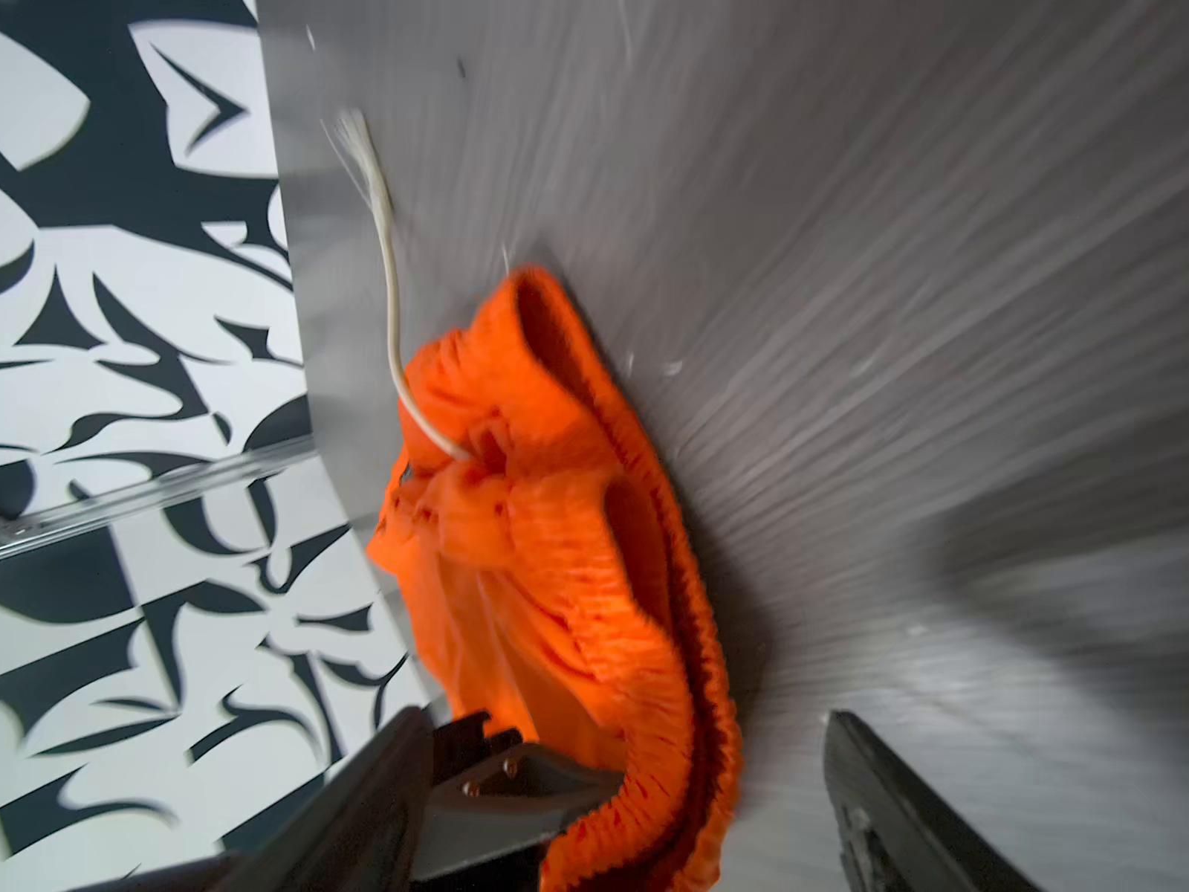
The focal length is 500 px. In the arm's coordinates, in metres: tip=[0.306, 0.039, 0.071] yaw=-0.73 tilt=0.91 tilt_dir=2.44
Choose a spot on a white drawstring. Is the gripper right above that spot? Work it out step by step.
White drawstring: pixel (354, 131)
Where the gripper would land: (796, 597)
Error right in the picture: about -0.276 m
Error up in the picture: about 0.103 m
Picture right, in the arm's axes = (cos(yaw), sin(yaw)) = (cos(-0.73), sin(-0.73)) = (0.745, -0.667)
Picture up, in the arm's axes = (-sin(yaw), cos(yaw)) = (0.667, 0.745)
Move = error right * picture right + error up * picture up = -0.276 * (0.745, -0.667) + 0.103 * (0.667, 0.745) = (-0.137, 0.261) m
New position = tip + move = (0.306, 0.039) + (-0.137, 0.261) = (0.169, 0.300) m
Distance to move = sqrt((-0.137)^2 + 0.261^2) = 0.295 m
Lined up (within 0.02 m)? 0.295 >= 0.02, so no
